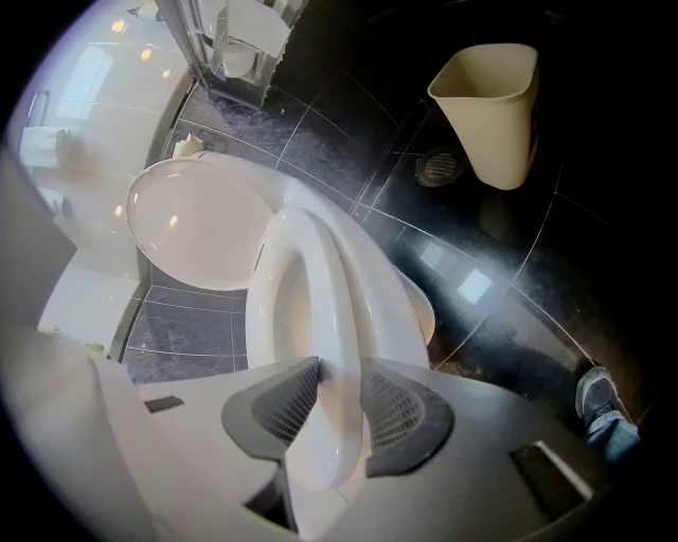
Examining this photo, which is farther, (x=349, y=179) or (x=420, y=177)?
(x=349, y=179)

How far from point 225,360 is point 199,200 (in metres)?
0.542

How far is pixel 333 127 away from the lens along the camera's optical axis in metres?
0.498

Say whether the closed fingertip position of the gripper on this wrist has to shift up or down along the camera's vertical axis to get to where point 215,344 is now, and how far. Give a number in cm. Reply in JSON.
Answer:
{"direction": "down", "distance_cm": 21.5}

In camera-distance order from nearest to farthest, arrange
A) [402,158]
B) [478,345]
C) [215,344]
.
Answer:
1. [478,345]
2. [215,344]
3. [402,158]

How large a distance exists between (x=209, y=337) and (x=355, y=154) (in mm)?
986

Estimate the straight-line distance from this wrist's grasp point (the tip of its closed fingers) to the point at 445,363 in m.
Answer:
0.440

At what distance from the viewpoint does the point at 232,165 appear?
0.290m

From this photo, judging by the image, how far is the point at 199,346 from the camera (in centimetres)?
45.7

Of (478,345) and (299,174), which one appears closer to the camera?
(478,345)

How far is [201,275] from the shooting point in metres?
0.388

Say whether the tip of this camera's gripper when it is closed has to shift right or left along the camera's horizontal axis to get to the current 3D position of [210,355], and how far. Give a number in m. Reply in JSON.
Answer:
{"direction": "left", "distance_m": 0.475}

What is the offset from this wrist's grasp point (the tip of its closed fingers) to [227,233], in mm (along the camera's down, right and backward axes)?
(-166, -288, -253)

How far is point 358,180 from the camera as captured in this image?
2.262ft

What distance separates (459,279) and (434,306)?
0.103 m

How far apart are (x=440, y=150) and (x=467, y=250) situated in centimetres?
40.6

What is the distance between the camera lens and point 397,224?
569 mm

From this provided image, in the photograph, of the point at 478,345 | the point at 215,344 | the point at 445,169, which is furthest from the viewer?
the point at 215,344

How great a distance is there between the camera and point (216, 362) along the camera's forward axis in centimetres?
45.6

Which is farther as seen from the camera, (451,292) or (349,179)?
(349,179)

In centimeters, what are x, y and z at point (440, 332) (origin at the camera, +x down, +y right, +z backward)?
(16.1, 28.4, -39.9)

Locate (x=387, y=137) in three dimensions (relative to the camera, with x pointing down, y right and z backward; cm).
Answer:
(-66.2, 22.2, -60.1)

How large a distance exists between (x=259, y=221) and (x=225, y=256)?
0.144m

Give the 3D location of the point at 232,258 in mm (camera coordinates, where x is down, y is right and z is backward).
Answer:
(-50, -301, -397)

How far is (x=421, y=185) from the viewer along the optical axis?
509 millimetres

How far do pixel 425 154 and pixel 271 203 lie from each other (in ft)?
1.993

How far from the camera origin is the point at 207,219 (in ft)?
1.069
